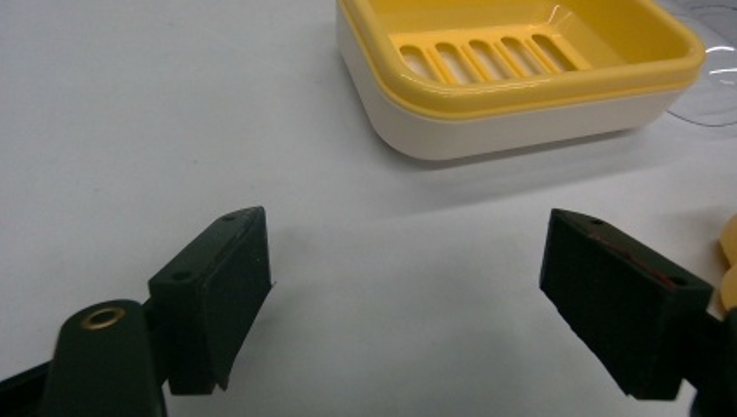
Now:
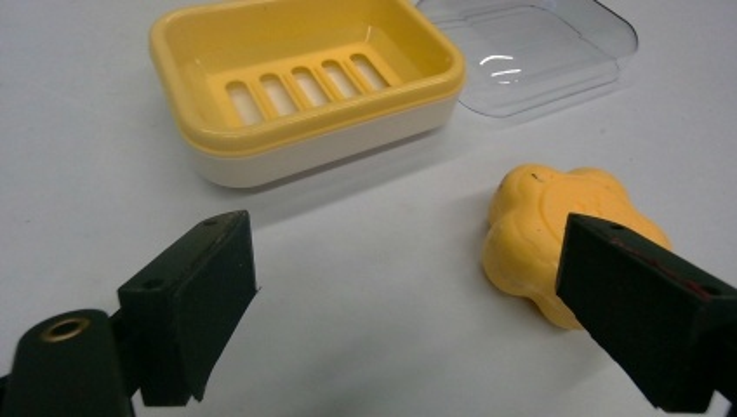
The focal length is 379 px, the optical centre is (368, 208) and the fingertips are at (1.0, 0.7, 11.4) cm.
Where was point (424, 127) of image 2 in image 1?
[631, 123]
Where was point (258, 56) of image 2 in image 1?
[434, 22]
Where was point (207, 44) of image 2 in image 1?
[390, 0]
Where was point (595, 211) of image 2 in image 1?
out of view
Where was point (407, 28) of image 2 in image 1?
[614, 7]
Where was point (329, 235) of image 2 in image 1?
[518, 231]
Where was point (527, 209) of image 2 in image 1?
out of view
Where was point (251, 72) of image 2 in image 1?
[426, 38]
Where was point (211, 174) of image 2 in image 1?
[400, 139]
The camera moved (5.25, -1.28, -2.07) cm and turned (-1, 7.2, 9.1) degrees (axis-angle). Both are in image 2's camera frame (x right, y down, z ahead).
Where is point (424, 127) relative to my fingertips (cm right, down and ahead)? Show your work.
In image 1: (631, 123)
Lens distortion: small
Without the rotation = (631, 123) rotated by (1, -7.2, -9.1) degrees = (551, 88)
Parallax in x = 551 − 424 = 127 px
Pixels from centre = 551 − 368 = 183 px
Depth = (focal length × move right − pixels from centre × move ahead) ÷ parallax = (379 × 5.25 − 183 × (-2.07)) ÷ 127 = (1989.75 − (-378.81)) ÷ 127 = 2368.56 ÷ 127 = 18.7 cm
Right of the camera = (x − centre x) × depth ÷ focal length = (424 − 368) × 18.7 ÷ 379 = 2.8 cm
Down from the camera = (y − centre y) × depth ÷ focal length = (127 − 208) × 18.7 ÷ 379 = -4.0 cm
From the fingertips = (right, down, depth) − fingertips = (2.8, -4.0, 18.7) − (1.0, 0.7, 11.4) = (1.8, -4.7, 7.3) cm
Would the fingertips close on that exact spot? no
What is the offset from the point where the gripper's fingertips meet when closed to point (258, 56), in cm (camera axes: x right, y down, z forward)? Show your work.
In image 1: (434, 22)
Lens distortion: small
Without the rotation = (434, 22) rotated by (1, -7.2, -9.1) degrees = (356, 11)
Parallax in x = 356 − 258 = 98 px
Pixels from centre = 356 − 368 = -12 px
Depth = (focal length × move right − pixels from centre × move ahead) ÷ parallax = (379 × 5.25 − (-12) × (-2.07)) ÷ 98 = (1989.75 − 24.84) ÷ 98 = 1964.91 ÷ 98 = 20.1 cm
Right of the camera ≈ -5.9 cm
Down from the camera ≈ -8.2 cm
From the fingertips = (right, down, depth) − fingertips = (-5.9, -8.2, 20.1) − (1.0, 0.7, 11.4) = (-6.9, -8.9, 8.7) cm
Would the fingertips close on that exact spot? no
